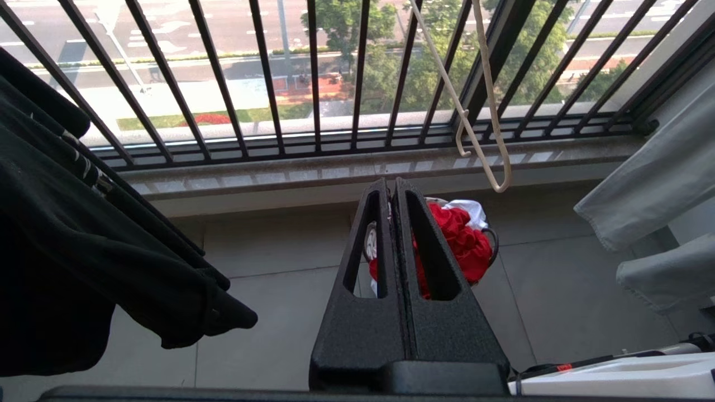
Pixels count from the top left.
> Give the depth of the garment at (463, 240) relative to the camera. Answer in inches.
43.4 inches.
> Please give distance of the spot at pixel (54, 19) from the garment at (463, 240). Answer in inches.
45.8 inches.
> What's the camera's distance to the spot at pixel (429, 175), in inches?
54.6 inches.
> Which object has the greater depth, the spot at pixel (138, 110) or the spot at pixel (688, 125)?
The spot at pixel (138, 110).
